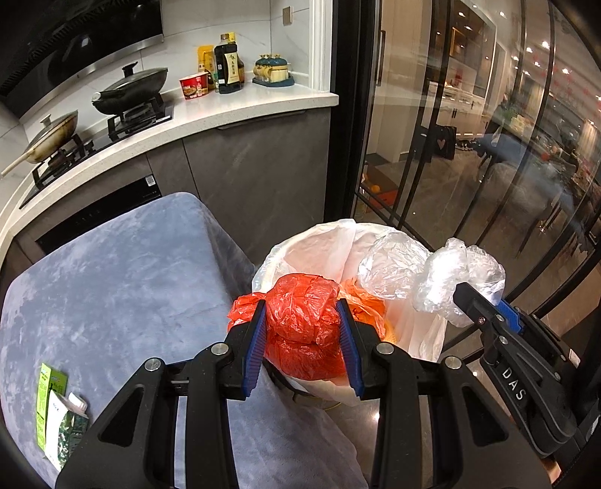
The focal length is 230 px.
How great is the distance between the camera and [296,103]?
2.094 feet

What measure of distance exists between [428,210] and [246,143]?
59.2 cm

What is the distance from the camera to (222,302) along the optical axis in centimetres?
26.2

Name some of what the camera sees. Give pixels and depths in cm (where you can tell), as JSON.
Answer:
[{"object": "red bag", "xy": [304, 320], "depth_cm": 10.7}, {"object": "green carton", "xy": [56, 414]}]

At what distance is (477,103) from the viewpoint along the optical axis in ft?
1.058

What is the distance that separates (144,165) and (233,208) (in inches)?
14.47

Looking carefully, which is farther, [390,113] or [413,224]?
[413,224]

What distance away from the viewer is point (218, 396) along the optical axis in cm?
5.3

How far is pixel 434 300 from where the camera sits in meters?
0.144

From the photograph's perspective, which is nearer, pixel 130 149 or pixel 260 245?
pixel 130 149

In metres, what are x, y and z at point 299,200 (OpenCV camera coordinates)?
(-0.008, -0.185, 0.960)

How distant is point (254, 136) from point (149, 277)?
0.555 meters

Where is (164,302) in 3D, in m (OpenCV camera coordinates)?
(-0.176, 0.075, 0.254)

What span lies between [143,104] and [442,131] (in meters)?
1.016

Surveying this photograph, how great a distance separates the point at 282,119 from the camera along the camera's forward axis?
2.182 feet

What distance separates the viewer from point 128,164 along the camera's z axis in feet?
1.668

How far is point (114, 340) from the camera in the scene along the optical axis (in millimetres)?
208

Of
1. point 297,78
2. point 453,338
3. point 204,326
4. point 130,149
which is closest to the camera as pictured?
point 204,326
